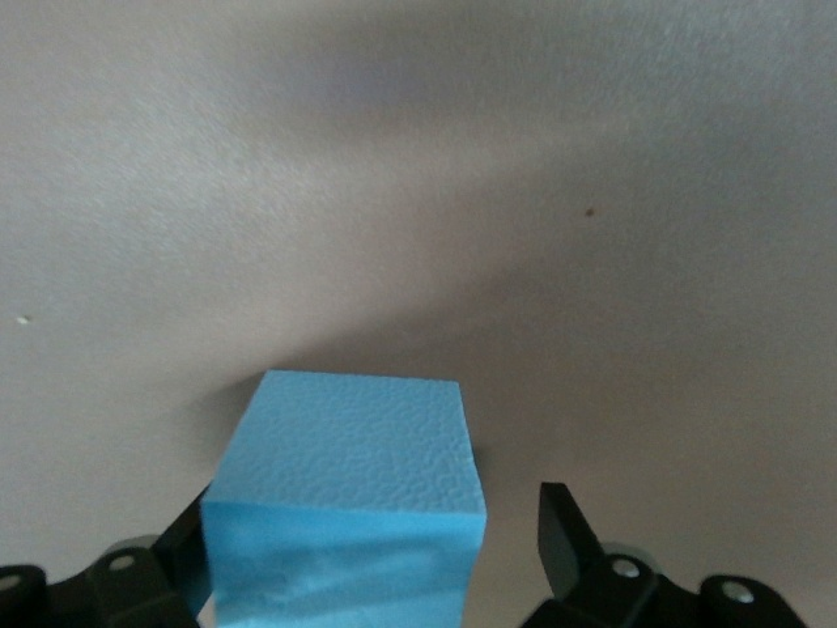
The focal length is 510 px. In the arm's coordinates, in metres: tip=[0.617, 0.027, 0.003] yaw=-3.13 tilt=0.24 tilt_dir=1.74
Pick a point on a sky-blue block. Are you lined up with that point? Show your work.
Sky-blue block: pixel (344, 504)
Where the gripper would land: (391, 501)
Gap right in the picture ~ -0.008 m
Gap up in the picture ~ 0.041 m
Picture right, in the arm's axes = (cos(yaw), sin(yaw)) = (cos(-3.13), sin(-3.13)) = (-1.000, -0.012)
Picture up, in the arm's axes = (-sin(yaw), cos(yaw)) = (0.012, -1.000)
Move = gap right * picture right + gap up * picture up = -0.008 * (-1.000, -0.012) + 0.041 * (0.012, -1.000) = (0.008, -0.041) m
New position = tip + move = (0.617, 0.027) + (0.008, -0.041) = (0.625, -0.014) m
Length of the move = sqrt(0.008**2 + (-0.041)**2) = 0.042 m
Lined up (within 0.02 m)? 0.042 >= 0.02, so no
